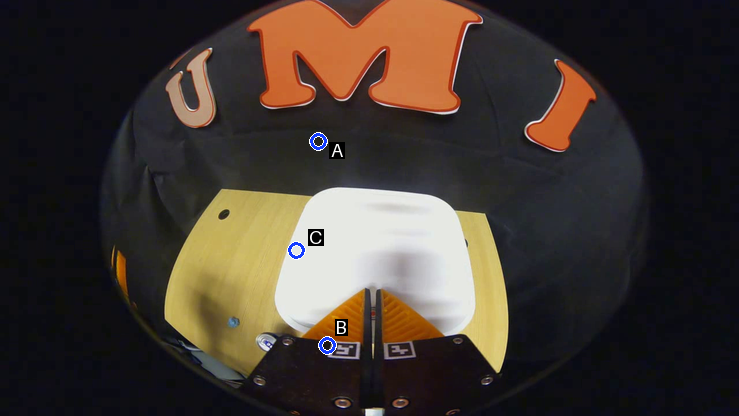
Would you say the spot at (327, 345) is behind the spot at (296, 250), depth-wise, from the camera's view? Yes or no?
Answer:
No
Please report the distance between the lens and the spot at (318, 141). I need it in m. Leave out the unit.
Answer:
0.374
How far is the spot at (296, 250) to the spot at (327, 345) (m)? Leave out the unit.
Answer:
0.146
